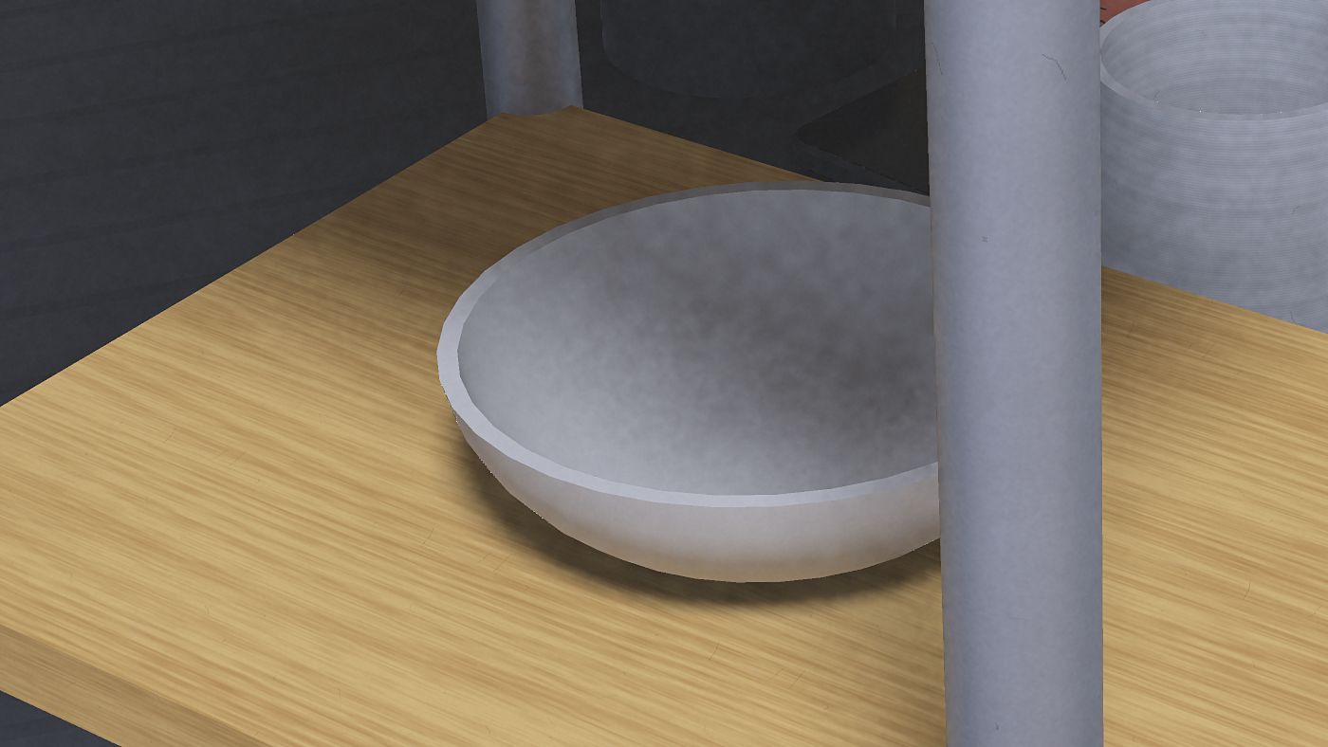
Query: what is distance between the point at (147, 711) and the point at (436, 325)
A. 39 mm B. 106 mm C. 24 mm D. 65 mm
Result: B.
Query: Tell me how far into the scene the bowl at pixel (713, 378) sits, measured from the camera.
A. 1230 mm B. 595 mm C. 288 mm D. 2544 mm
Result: B.
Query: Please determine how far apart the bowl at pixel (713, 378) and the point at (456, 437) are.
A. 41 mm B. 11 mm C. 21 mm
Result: A.
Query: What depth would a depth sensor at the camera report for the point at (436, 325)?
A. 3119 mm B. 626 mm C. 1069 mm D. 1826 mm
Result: B.
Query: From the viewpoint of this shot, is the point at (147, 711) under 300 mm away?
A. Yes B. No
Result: B.
